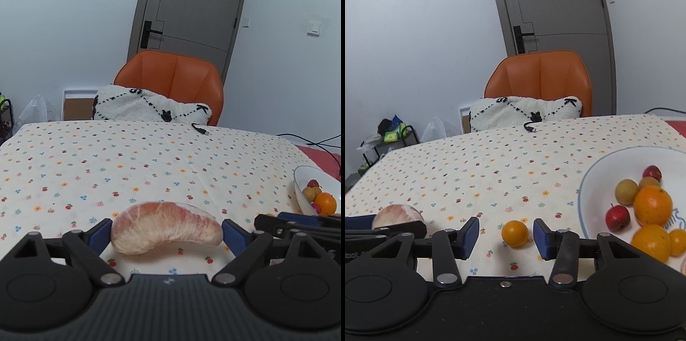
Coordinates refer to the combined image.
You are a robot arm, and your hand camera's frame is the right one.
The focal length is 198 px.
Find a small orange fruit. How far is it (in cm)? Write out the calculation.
Pixel: (515, 233)
Endpoints: (505, 243), (525, 224)
Size in the image = sqrt((525 - 505)^2 + (243 - 224)^2) = 28 px
Actual size ≈ 2.5 cm
Distance = focal length * actual size / size in the image = 198 * 2.5 / 28 = 17.7 cm
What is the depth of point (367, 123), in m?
1.738
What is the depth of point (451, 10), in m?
1.146
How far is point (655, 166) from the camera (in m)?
0.195
